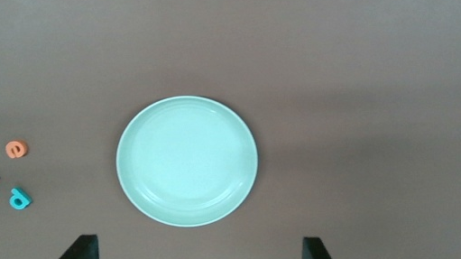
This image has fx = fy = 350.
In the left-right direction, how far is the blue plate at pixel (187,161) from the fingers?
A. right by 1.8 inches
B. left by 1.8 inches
B
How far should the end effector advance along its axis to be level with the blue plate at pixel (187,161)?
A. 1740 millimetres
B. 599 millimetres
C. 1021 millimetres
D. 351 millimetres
D
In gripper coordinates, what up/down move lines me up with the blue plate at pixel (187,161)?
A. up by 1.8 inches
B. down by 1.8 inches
B
